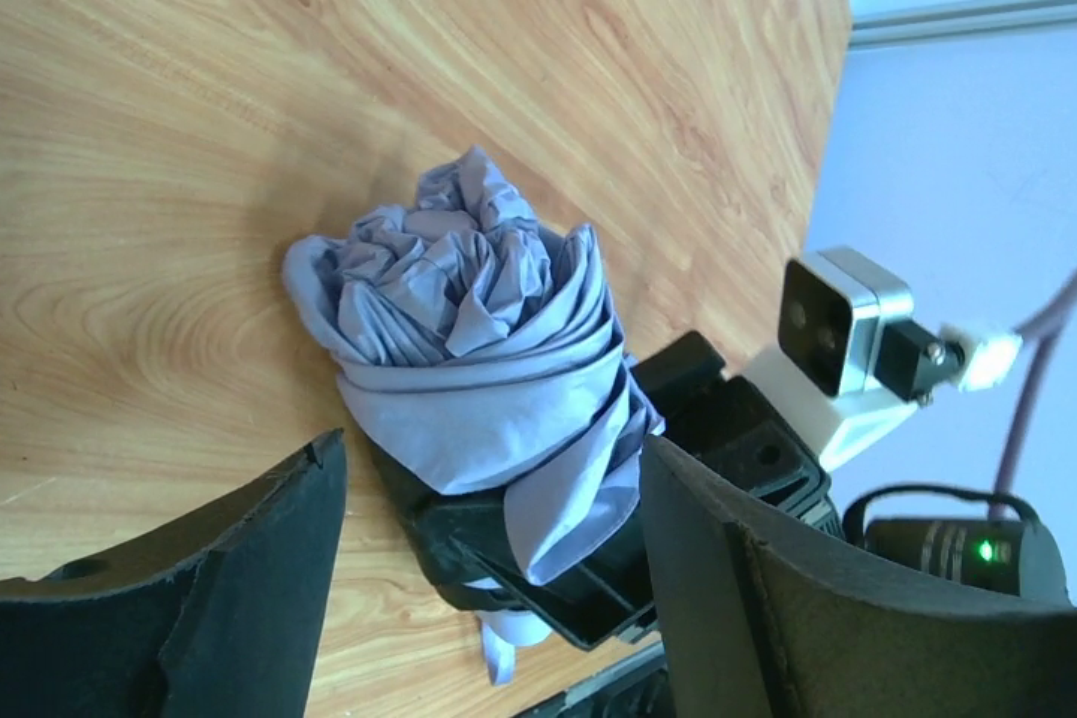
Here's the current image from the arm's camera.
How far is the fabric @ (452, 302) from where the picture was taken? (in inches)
Around 6.9 inches.
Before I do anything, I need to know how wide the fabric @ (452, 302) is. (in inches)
Close to 3.1 inches.
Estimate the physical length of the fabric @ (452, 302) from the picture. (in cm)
11.4 centimetres, roughly.
